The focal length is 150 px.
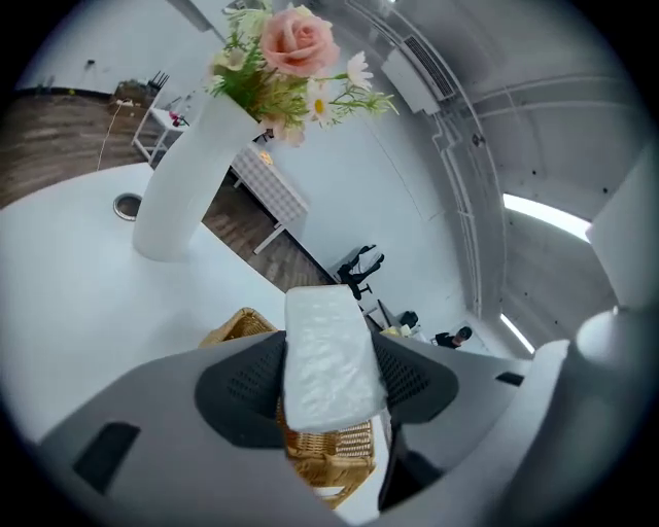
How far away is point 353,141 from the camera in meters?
2.00

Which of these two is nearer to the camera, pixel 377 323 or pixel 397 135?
pixel 397 135

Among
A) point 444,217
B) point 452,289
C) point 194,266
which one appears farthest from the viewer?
point 452,289

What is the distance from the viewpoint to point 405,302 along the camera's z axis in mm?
3507

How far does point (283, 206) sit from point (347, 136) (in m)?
1.64

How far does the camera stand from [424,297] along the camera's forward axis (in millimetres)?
3514

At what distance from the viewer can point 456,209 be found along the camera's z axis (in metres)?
2.55

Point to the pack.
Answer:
(327, 354)

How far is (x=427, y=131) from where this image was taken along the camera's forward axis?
188.8 cm

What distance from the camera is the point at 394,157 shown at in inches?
83.64

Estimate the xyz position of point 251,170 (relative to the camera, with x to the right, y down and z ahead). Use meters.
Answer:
(-0.697, -0.814, 1.193)

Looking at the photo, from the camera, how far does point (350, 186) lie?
7.592 ft

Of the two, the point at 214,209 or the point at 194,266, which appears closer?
the point at 194,266

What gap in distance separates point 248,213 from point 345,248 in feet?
5.51

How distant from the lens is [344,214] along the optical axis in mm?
2505

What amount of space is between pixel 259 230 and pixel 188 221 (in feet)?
6.54

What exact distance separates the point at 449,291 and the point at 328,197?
3.89 meters

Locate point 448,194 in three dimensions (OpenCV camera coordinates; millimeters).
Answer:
(2267, -1282, 2409)

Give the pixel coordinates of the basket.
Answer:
[339,454]
